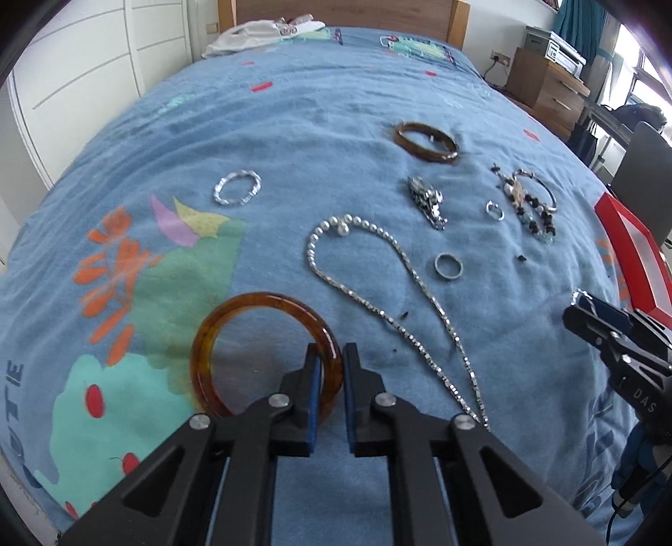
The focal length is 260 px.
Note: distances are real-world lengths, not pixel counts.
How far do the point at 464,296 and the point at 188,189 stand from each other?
230 millimetres

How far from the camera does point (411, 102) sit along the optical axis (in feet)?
1.018

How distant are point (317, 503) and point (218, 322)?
0.102 meters

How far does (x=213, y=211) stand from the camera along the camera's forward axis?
176mm

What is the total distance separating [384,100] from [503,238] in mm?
268

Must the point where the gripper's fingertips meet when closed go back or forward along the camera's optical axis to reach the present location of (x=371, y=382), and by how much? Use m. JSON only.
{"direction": "back", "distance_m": 0.041}

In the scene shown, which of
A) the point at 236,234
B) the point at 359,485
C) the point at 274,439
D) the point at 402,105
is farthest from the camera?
the point at 402,105

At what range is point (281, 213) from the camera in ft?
0.573

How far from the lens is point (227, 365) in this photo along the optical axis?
0.407 feet

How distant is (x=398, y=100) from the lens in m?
0.310

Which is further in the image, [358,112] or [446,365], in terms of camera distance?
[358,112]

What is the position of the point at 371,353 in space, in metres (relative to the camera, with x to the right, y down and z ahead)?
(0.020, 0.038, 0.132)

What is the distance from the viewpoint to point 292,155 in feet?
0.681

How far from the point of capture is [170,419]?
0.104 meters

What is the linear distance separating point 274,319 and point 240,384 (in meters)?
0.040

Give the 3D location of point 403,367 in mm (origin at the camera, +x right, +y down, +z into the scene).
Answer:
(38, 45, 129)

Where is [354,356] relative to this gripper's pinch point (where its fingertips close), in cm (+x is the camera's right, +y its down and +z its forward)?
(0.9, -0.4, -2.5)

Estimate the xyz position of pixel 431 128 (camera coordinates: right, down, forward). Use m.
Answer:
(0.117, -0.181, 0.247)

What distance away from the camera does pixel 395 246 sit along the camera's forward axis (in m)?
0.168

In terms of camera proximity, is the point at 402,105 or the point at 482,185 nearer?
the point at 482,185

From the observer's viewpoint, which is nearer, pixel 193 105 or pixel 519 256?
pixel 519 256

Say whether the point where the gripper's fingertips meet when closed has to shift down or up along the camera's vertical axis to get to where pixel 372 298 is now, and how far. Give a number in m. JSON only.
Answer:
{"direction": "up", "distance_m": 0.026}

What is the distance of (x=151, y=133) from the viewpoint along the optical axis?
0.254 meters

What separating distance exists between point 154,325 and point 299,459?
0.114 m

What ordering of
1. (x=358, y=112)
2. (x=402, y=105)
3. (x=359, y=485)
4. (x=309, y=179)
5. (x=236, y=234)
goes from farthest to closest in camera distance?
(x=402, y=105)
(x=358, y=112)
(x=309, y=179)
(x=236, y=234)
(x=359, y=485)

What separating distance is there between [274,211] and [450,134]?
24.5 cm

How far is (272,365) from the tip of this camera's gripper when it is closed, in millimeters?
32
